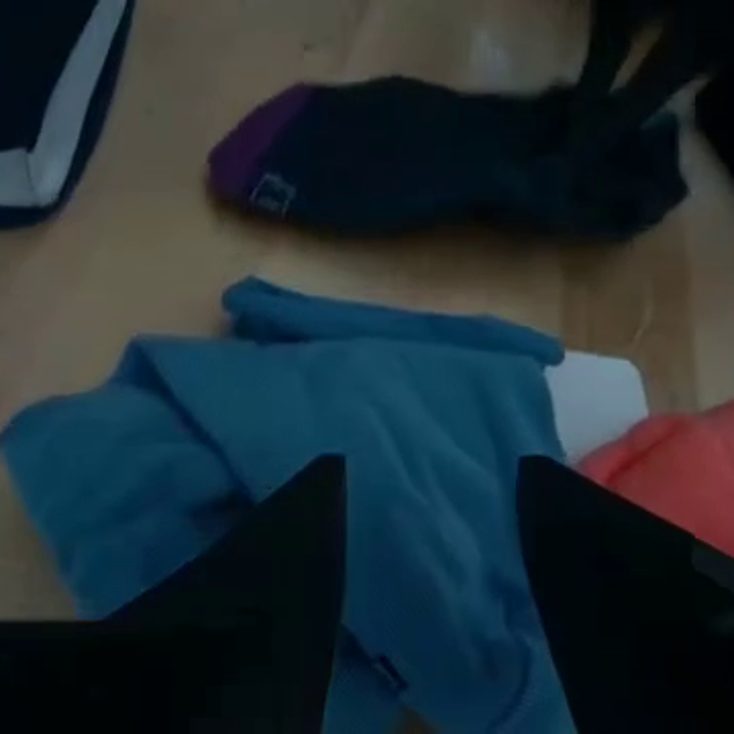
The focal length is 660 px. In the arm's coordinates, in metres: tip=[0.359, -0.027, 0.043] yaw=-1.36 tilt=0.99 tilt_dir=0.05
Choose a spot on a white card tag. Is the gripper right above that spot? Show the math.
White card tag: at (598, 394)
Spot straight below the gripper: (412, 522)
Error right in the picture ≈ 0.062 m
Error up in the picture ≈ 0.053 m
Picture right, in the arm's axes = (cos(yaw), sin(yaw)) = (cos(-1.36), sin(-1.36)) = (0.209, -0.978)
Picture up, in the arm's axes = (-sin(yaw), cos(yaw)) = (0.978, 0.209)
Move = error right × picture right + error up × picture up = 0.062 × (0.209, -0.978) + 0.053 × (0.978, 0.209) = (0.065, -0.050) m
New position = tip + move = (0.359, -0.027) + (0.065, -0.050) = (0.424, -0.077) m
Length of the move = √(0.065² + (-0.050)²) = 0.082 m
Lined up (within 0.02 m)? 0.082 ≥ 0.02, so no
